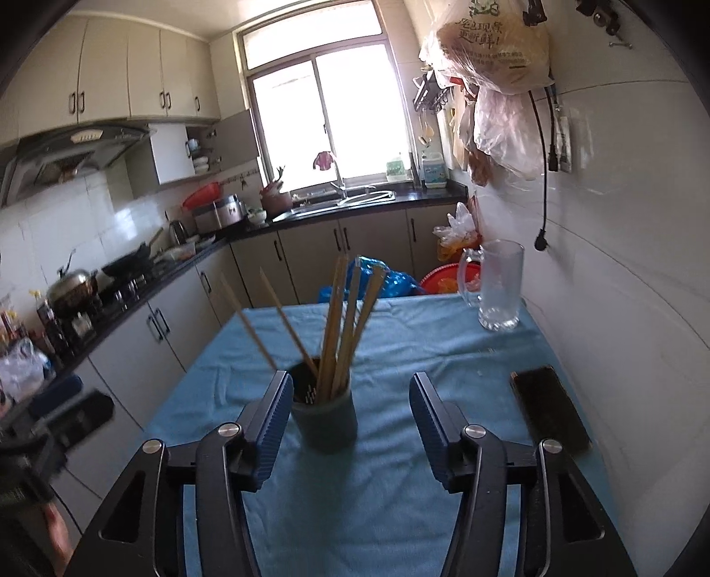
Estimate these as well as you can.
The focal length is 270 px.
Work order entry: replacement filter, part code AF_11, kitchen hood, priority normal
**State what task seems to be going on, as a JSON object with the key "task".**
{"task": "reaching with grippers toward a cup of wooden sticks on a table"}

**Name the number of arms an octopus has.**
Eight

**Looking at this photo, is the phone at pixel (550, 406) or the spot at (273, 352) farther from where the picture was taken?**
spot at (273, 352)

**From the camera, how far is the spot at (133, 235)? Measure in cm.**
131.4

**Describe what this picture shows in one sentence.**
A kitchen seen from behind black gripper jaws, with a blue-covered table holding a cup of wooden sticks, a clear glass mug and a dark phone.

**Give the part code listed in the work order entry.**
AF_11

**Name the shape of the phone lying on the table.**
Rectangular with rounded corners

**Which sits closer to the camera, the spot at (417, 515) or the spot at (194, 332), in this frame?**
spot at (417, 515)

